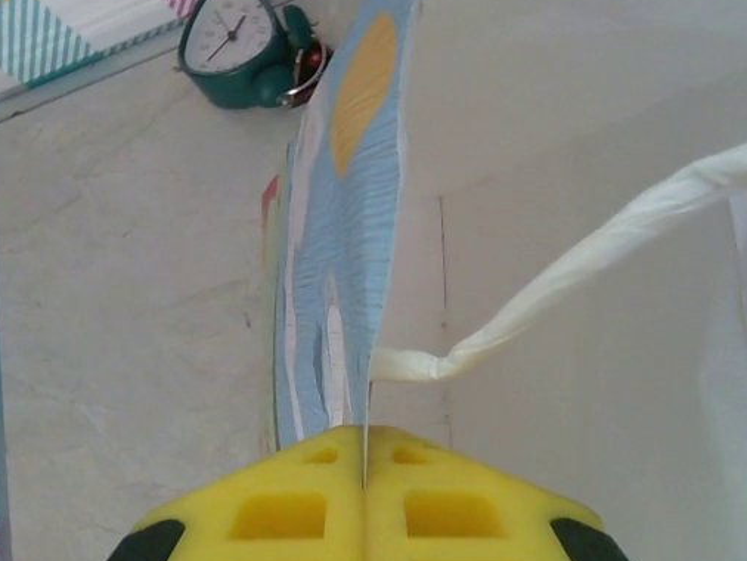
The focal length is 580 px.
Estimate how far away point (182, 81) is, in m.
0.506
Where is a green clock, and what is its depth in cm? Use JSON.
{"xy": [238, 52], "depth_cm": 43.6}
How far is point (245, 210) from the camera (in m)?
0.457
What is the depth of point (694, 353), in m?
0.358
